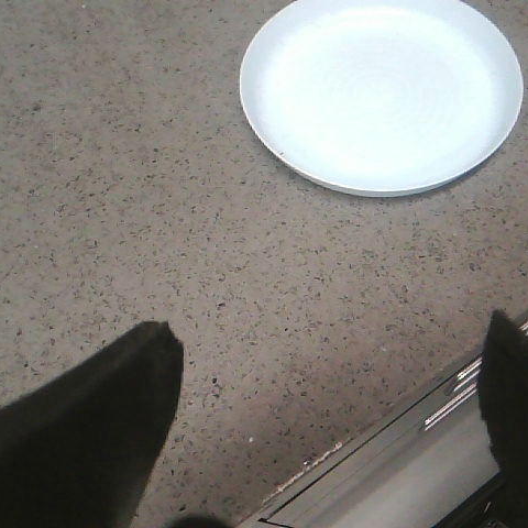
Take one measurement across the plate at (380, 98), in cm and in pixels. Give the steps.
Real size ~ 18.0 cm
Opposite edges: (241, 97), (521, 97)
Size in the image = 521 - 241 = 280 px
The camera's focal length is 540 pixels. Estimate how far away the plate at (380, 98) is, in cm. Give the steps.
Distance from the camera = focal length * real size / size in the image = 540 * 18.0 / 280 = 34.7 cm
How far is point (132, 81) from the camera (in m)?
0.382
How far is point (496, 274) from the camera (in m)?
0.307
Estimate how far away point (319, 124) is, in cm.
35.5
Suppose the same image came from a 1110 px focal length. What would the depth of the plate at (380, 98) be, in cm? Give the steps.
Distance from the camera = focal length * real size / size in the image = 1110 * 18.0 / 280 = 71.4 cm
